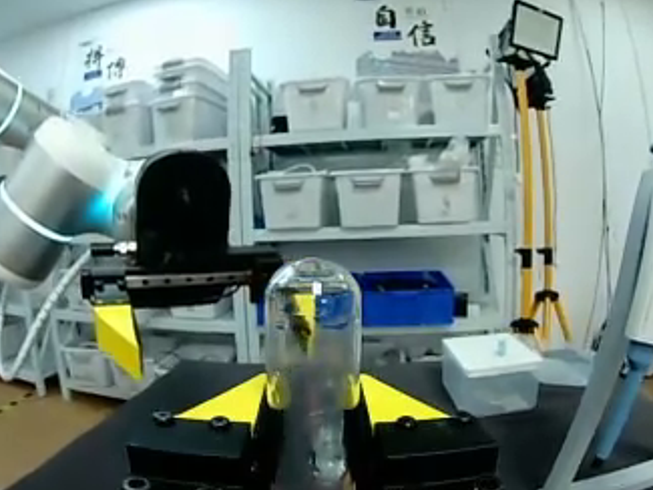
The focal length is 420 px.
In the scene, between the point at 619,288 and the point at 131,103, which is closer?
the point at 619,288

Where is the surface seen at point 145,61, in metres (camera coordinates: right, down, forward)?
(-1.180, -1.193, 2.403)

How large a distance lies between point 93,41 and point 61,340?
206.1 cm

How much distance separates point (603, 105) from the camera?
2110 mm

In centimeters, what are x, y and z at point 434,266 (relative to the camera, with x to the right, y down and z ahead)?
(59.9, 11.8, 229.2)

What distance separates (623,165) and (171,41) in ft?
9.76

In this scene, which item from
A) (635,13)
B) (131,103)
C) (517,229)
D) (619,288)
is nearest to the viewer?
(619,288)

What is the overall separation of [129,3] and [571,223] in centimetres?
324.8

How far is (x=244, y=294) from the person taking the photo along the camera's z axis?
1.88 metres

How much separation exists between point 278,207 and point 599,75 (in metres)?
2.13

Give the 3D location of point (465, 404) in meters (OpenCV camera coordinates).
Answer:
(0.166, 0.192, 0.463)

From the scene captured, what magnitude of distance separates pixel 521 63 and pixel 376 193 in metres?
0.82

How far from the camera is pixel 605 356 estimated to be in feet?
0.82

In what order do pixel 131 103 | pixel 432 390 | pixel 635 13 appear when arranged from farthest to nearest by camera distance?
1. pixel 635 13
2. pixel 131 103
3. pixel 432 390

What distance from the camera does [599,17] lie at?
6.756 ft

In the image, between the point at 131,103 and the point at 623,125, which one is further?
the point at 623,125

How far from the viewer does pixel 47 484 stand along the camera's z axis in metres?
0.29

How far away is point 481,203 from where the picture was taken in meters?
2.07

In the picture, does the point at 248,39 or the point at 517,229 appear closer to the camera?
the point at 517,229

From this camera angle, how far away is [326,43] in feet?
7.46

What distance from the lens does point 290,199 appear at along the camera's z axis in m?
1.75

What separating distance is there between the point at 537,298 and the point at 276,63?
1906mm

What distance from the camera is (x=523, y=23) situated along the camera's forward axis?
136.4cm
